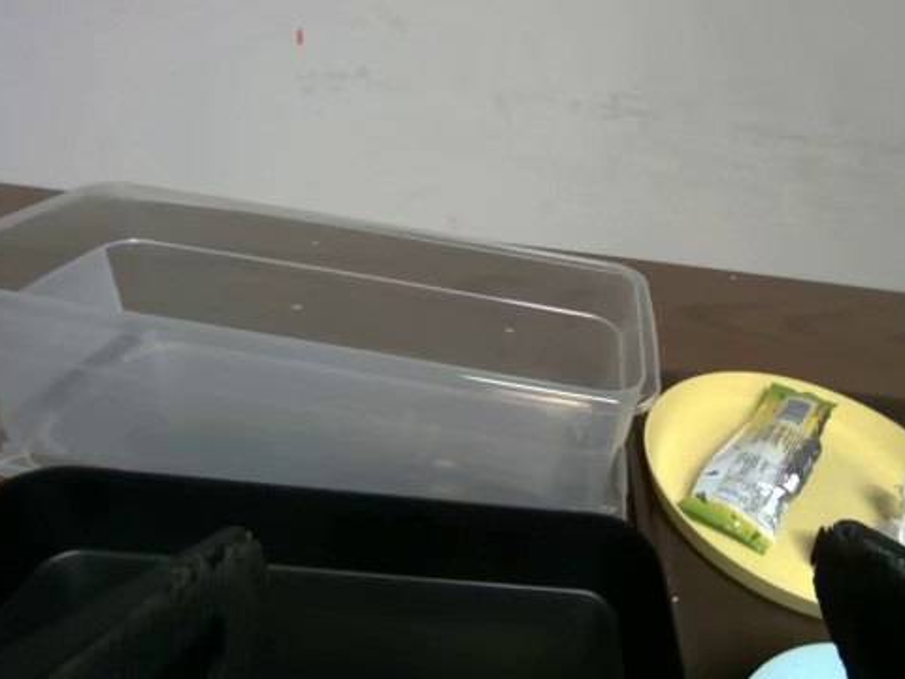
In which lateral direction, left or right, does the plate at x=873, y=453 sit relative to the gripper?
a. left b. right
b

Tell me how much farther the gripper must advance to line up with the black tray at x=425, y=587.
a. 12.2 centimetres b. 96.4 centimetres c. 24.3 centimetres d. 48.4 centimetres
a

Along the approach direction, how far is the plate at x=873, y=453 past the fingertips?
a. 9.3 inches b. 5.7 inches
a

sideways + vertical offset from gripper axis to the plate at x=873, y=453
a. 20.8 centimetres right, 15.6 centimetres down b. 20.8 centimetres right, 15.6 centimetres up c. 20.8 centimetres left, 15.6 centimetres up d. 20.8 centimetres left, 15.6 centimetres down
a

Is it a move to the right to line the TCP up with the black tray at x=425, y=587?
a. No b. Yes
a

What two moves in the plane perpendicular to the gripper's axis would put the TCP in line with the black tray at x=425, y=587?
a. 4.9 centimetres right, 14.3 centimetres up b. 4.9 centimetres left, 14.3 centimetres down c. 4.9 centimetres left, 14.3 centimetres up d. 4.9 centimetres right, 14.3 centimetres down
b

